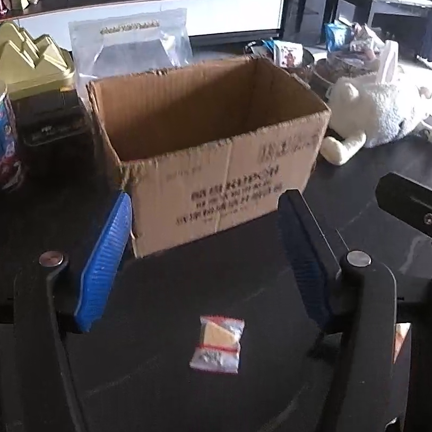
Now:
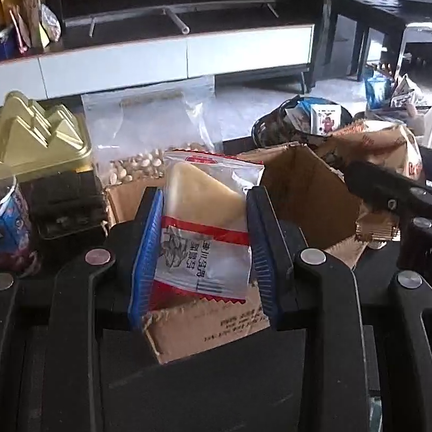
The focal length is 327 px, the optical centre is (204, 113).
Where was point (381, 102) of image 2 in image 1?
[341, 46]
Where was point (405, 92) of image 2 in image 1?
[364, 38]
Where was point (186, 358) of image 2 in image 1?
[160, 252]
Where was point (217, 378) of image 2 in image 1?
[191, 271]
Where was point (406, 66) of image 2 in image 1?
hidden
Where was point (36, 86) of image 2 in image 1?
hidden
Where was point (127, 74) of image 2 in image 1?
hidden
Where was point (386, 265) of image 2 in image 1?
[347, 180]
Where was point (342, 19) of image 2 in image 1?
out of view
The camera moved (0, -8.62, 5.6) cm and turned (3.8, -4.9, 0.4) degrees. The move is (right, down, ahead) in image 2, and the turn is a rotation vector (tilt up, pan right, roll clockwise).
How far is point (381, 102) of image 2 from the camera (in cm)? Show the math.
In image 1: (341, 46)
Lens distortion: too large to triangulate
Depth by eye ≈ 61.0 cm
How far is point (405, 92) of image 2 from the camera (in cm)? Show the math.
In image 1: (364, 38)
Lens distortion: too large to triangulate
Depth by eye ≈ 59.5 cm
